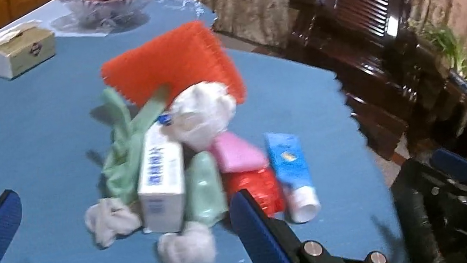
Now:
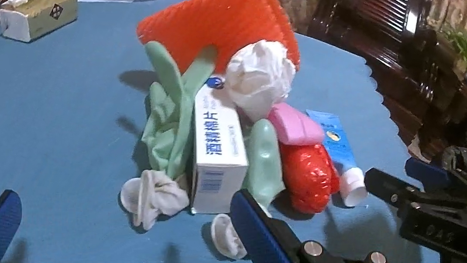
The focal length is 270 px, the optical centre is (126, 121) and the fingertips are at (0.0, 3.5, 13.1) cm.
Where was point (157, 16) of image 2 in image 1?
[115, 61]
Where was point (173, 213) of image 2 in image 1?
[128, 233]
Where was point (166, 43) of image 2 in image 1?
[122, 88]
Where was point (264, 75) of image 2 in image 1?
[199, 115]
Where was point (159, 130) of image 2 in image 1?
[117, 163]
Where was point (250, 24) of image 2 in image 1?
[193, 67]
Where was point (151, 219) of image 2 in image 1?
[109, 238]
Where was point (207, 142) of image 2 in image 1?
[149, 174]
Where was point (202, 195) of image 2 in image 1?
[153, 217]
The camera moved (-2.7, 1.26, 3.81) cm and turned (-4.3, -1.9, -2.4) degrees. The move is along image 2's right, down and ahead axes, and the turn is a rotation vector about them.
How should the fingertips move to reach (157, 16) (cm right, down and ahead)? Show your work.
In image 1: (115, 61)
Lens distortion: too large to triangulate
Depth by eye ≈ 24.0 cm
Right of the camera ≈ 2.9 cm
Down from the camera ≈ -10.0 cm
Offset = (right, down, depth) - fingertips = (2.9, -10.0, 24.0) - (0.0, 3.5, 13.1) = (2.9, -13.5, 10.9) cm
If I closed now, would that point be between the fingertips? no
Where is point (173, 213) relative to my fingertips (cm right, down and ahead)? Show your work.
In image 1: (128, 233)
Lens distortion: too large to triangulate
Depth by eye ≈ 17.5 cm
Right of the camera ≈ 3.2 cm
Down from the camera ≈ 6.3 cm
Offset = (right, down, depth) - fingertips = (3.2, 6.3, 17.5) - (0.0, 3.5, 13.1) = (3.2, 2.8, 4.4) cm
If I closed now, would that point be between the fingertips? no
